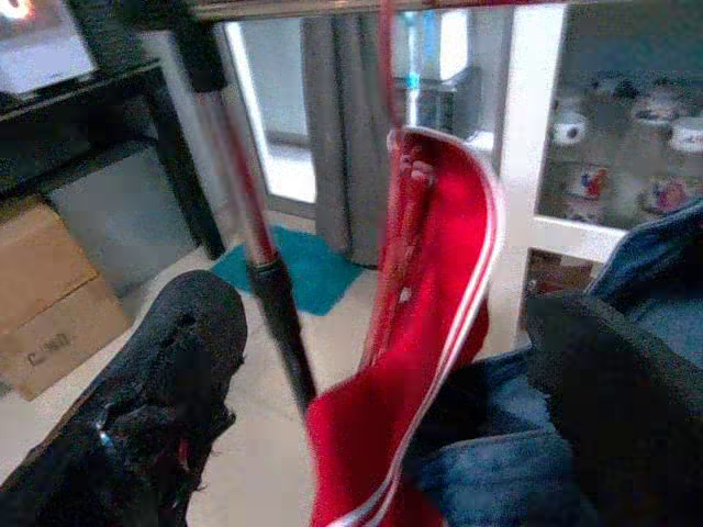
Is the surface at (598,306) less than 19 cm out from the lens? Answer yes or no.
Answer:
Yes.
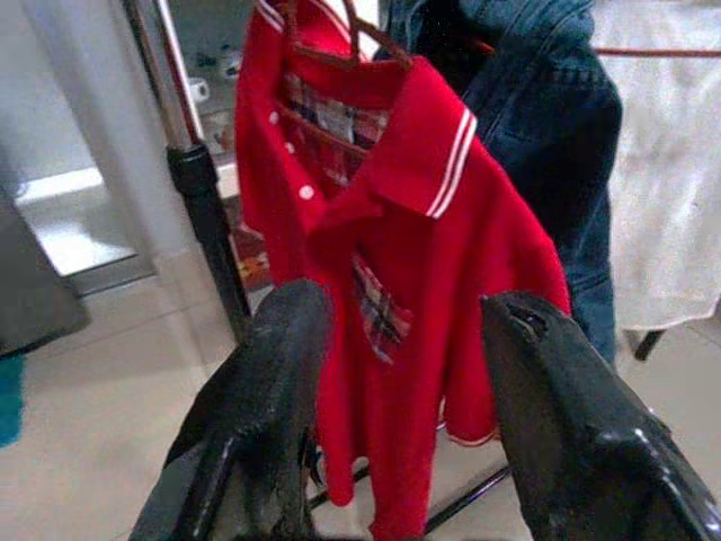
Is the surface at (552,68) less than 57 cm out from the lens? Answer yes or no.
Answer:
Yes.
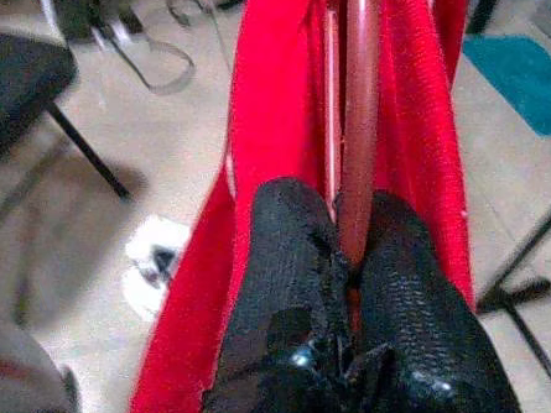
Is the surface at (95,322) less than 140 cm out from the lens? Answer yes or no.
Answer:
Yes.
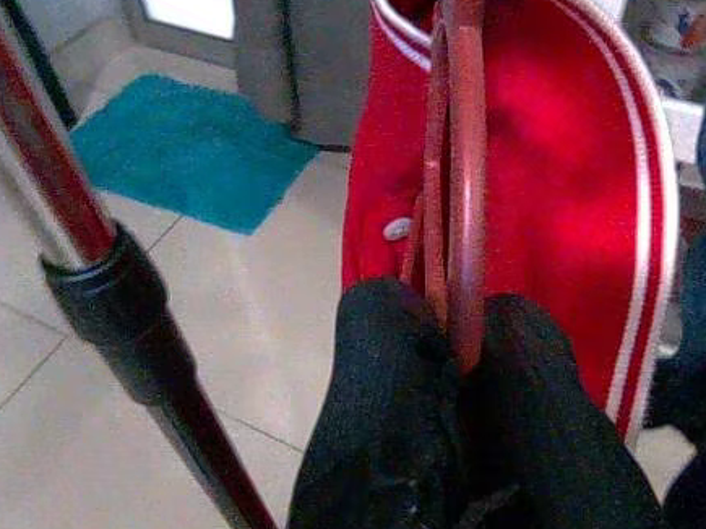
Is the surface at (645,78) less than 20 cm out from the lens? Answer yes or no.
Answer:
Yes.
